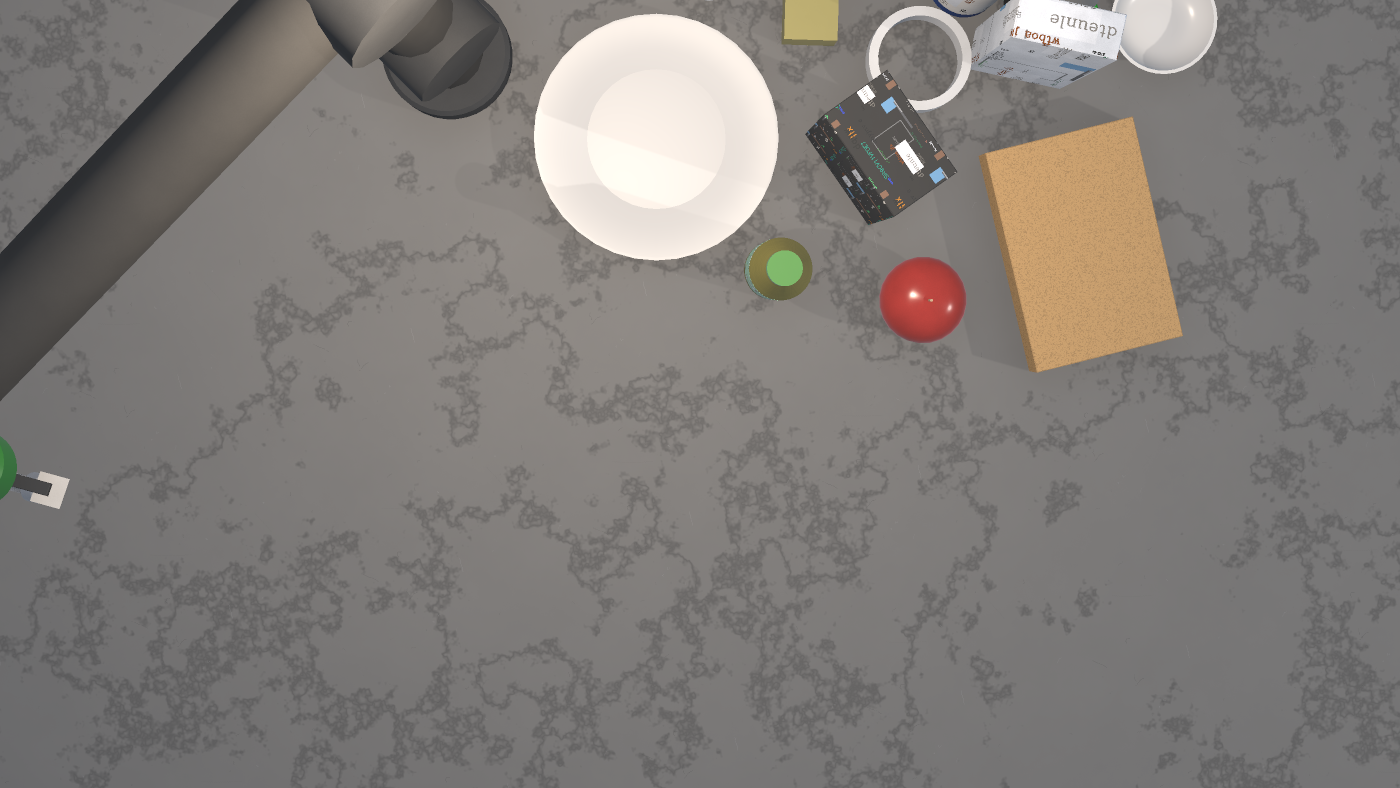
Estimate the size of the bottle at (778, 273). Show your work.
Actual size ≈ 5.2 cm
Edge pixels: (778, 238), (778, 299)
Apparent size = 299 − 238 = 61 px
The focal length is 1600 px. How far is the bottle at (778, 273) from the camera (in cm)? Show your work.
Depth = focal length × actual size / apparent size = 1600 × 5.2 / 61 = 136.4 cm
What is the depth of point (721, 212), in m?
1.450
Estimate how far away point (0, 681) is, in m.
1.472
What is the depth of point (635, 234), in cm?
144.9
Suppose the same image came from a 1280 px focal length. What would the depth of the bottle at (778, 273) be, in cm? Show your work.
Depth = focal length × actual size / apparent size = 1280 × 5.2 / 61 = 109.1 cm
